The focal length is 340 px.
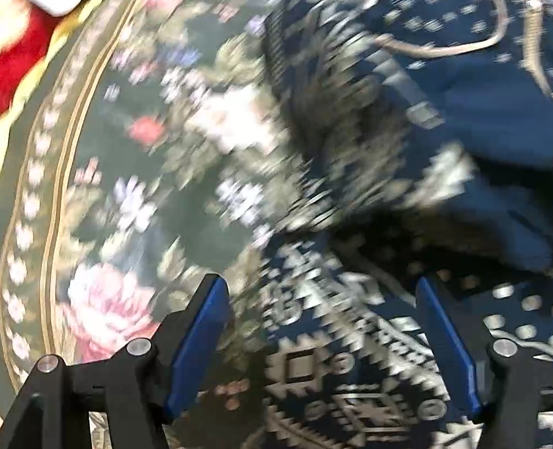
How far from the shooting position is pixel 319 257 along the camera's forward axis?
0.182 metres

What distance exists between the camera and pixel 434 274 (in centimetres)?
18.2

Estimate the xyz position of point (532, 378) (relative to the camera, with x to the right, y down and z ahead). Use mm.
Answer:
(55, 37, 54)

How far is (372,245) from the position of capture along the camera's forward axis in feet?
0.633

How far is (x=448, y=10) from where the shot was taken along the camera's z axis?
0.734 ft

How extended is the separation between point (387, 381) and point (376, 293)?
5.2cm

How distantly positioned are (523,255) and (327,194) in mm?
119

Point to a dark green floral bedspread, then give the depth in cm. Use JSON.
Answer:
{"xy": [112, 146], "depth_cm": 17.5}

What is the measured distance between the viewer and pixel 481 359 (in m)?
0.067

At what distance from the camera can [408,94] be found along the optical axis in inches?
4.74

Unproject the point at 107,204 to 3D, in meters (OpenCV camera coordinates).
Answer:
(-0.088, -0.008, 0.161)

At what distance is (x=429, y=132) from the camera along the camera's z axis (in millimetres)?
112

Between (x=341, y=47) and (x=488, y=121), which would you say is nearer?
(x=341, y=47)

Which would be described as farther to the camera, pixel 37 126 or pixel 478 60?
pixel 478 60

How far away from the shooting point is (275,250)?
7.23 inches

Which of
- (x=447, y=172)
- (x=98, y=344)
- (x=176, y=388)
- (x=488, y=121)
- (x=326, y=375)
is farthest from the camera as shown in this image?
(x=488, y=121)

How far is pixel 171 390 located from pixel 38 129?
183mm

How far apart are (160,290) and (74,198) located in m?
0.067
